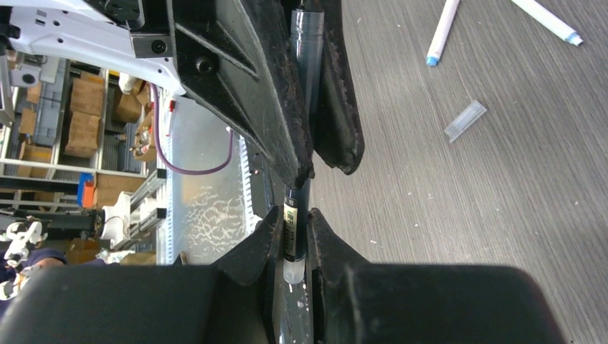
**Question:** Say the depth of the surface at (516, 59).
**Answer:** 276 mm.

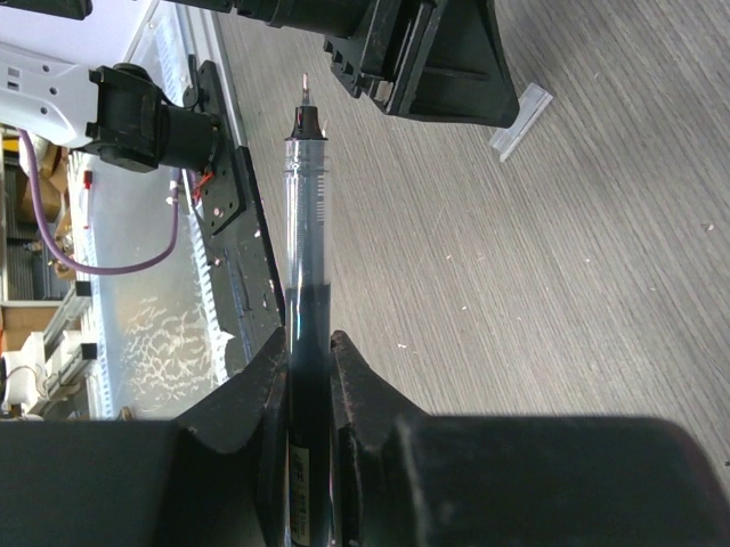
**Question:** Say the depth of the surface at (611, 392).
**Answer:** 258 mm.

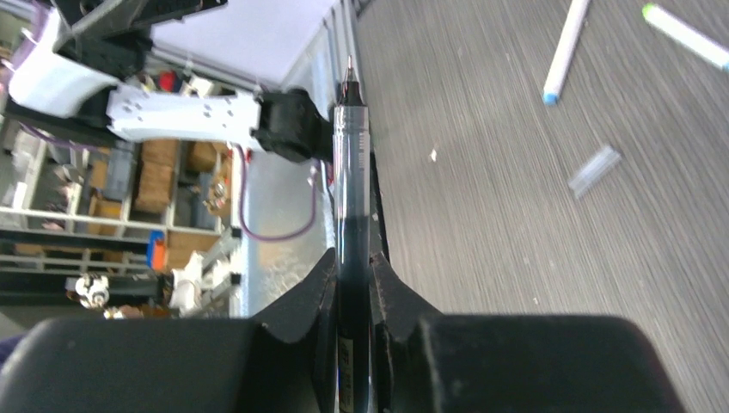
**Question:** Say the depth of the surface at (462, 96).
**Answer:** 414 mm.

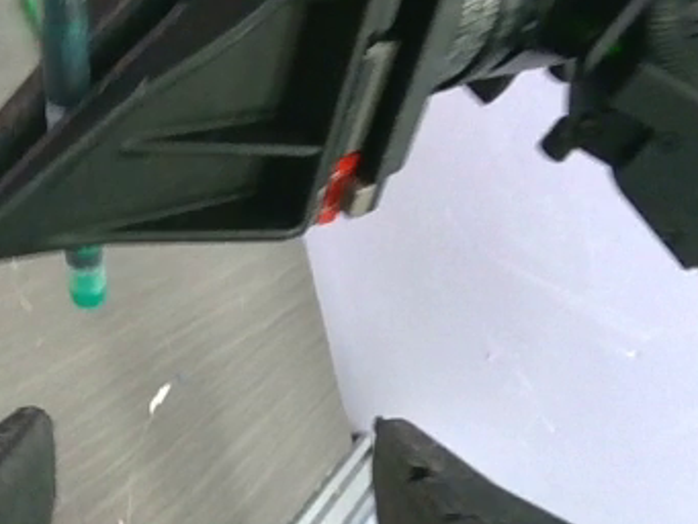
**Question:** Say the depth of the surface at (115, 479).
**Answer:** 499 mm.

